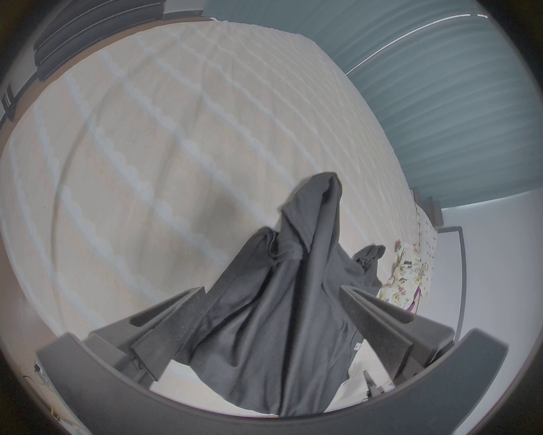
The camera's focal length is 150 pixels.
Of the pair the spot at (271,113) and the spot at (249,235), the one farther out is the spot at (271,113).
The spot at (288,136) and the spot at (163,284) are 11 in apart.
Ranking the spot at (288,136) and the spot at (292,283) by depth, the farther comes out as the spot at (288,136).
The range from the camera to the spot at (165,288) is 5 in.
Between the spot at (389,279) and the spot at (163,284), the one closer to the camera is the spot at (163,284).
